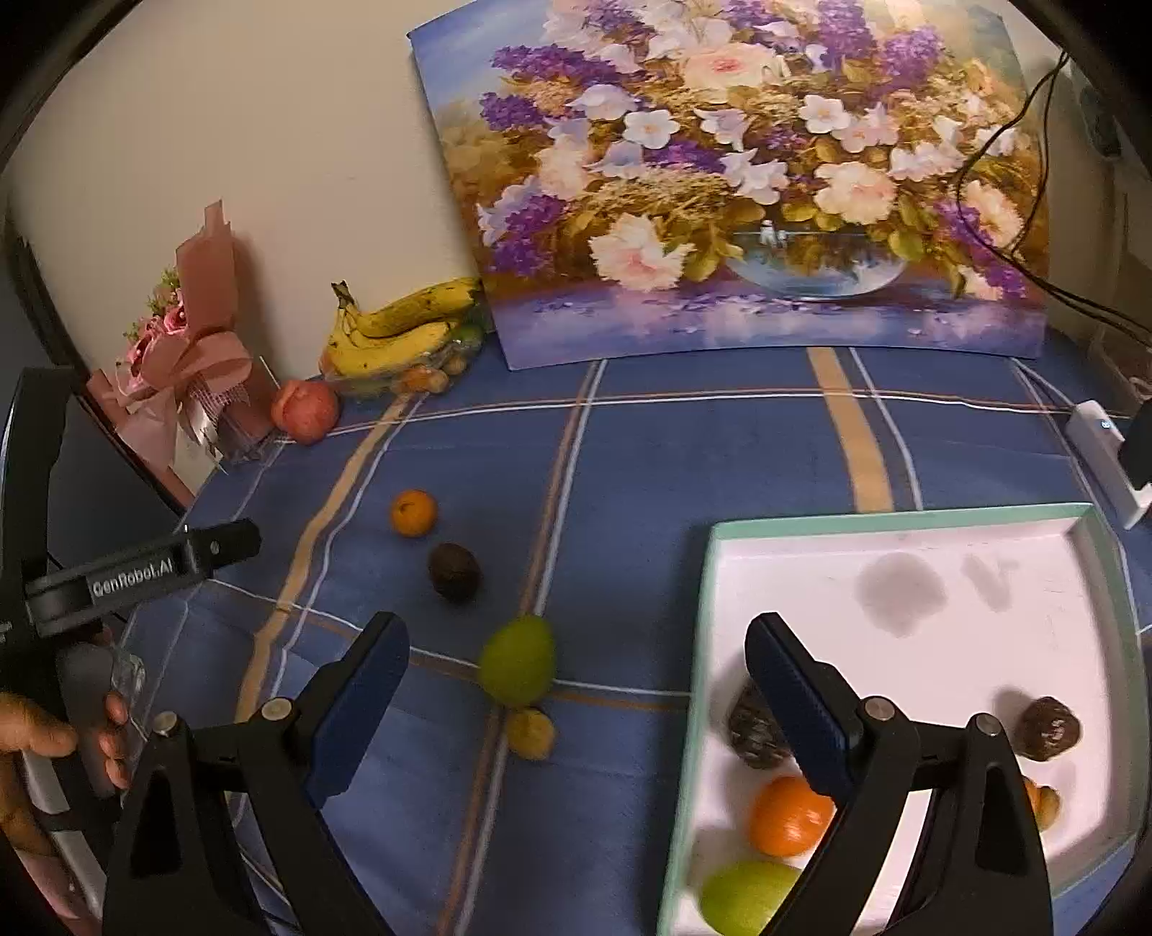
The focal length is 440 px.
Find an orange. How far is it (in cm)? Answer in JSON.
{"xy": [414, 508], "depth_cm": 30.4}
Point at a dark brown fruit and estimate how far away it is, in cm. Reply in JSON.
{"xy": [453, 570], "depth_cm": 25.6}
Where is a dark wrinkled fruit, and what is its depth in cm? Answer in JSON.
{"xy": [754, 732], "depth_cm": 14.8}
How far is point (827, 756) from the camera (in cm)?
6.2
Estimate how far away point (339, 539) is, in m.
0.336
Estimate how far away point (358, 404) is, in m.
0.492
